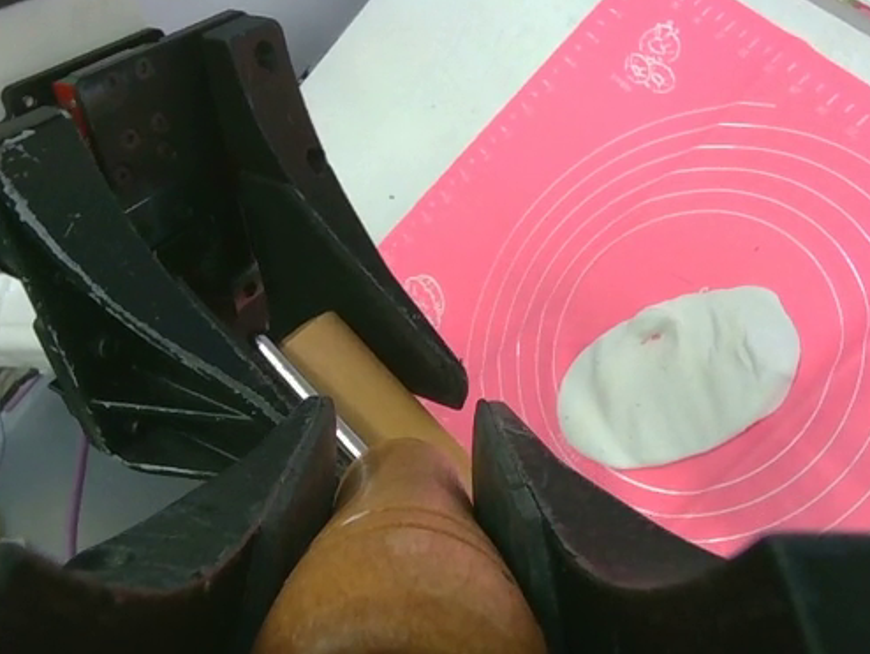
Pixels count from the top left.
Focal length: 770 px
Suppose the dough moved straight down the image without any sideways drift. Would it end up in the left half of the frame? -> no
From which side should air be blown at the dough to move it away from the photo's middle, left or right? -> left
